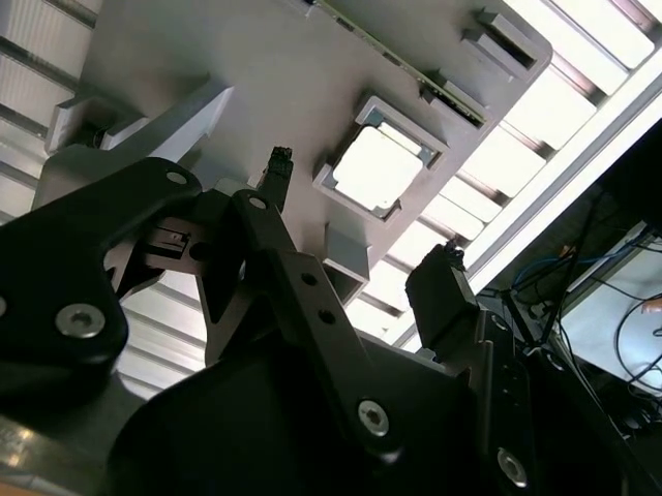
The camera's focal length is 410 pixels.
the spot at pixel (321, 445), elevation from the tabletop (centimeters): 21.1
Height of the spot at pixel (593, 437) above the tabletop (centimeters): 19.7
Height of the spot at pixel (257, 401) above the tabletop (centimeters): 20.6
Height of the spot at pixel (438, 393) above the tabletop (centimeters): 19.4
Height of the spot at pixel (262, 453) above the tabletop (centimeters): 21.4
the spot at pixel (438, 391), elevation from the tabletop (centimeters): 19.3
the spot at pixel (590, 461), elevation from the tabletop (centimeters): 20.1
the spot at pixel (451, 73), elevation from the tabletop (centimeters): 0.0
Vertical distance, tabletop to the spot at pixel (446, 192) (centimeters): 0.0
